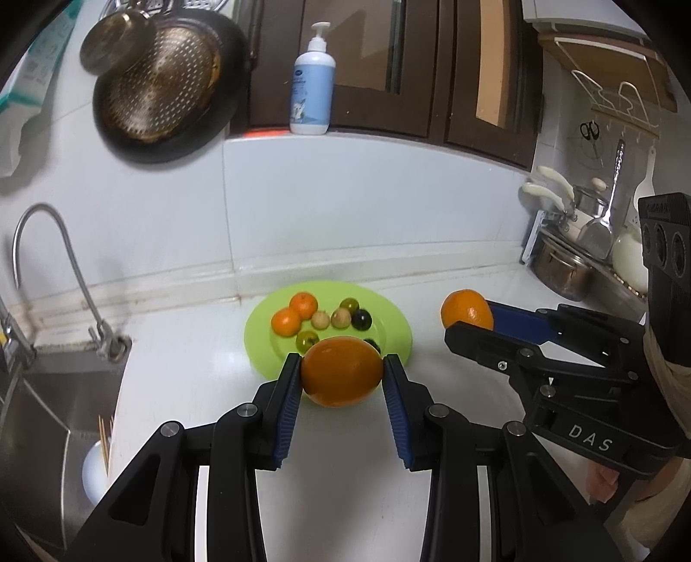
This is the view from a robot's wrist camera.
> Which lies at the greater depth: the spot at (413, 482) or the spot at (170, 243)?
spot at (170, 243)
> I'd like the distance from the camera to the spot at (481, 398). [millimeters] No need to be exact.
281
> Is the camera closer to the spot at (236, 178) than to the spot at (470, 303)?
No
